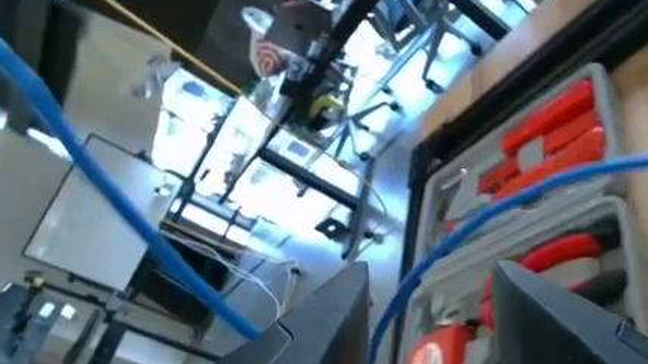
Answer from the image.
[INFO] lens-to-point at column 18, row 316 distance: 2.71 m.
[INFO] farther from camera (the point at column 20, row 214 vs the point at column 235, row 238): The point at column 235, row 238.
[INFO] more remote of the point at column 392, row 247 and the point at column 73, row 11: The point at column 73, row 11.
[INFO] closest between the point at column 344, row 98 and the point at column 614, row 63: The point at column 614, row 63.
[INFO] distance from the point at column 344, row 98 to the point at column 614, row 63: 2.96 m.
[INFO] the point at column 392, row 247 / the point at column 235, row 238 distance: 2.65 m.
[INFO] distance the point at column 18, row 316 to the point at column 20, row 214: 1.60 m.
